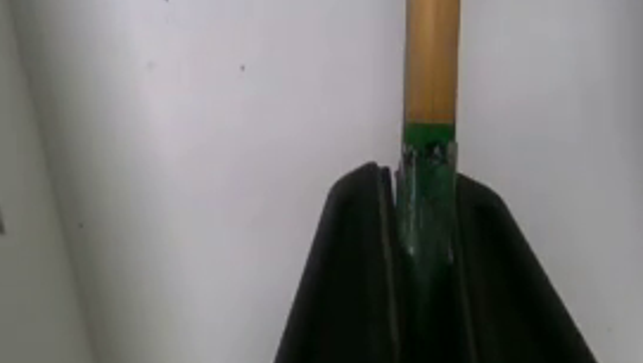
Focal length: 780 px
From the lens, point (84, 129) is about 22.4 cm away.
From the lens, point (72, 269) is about 22.7 cm away.
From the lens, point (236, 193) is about 22.6 cm away.
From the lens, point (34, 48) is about 22.1 cm away.
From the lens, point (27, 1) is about 22.0 cm away.
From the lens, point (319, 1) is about 22.5 cm away.
